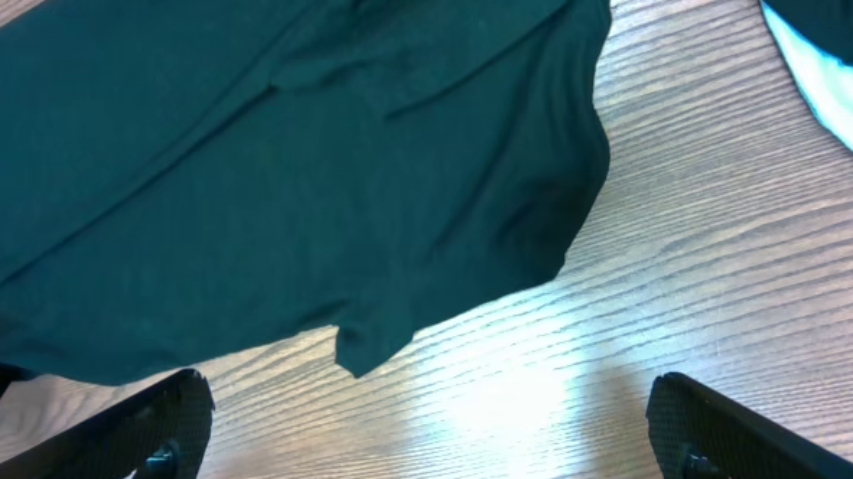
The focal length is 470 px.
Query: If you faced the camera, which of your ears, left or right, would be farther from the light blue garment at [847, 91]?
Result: Right
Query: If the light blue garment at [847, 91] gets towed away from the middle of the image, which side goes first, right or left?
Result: Right
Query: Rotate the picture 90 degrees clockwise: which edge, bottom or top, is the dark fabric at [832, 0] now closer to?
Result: Bottom
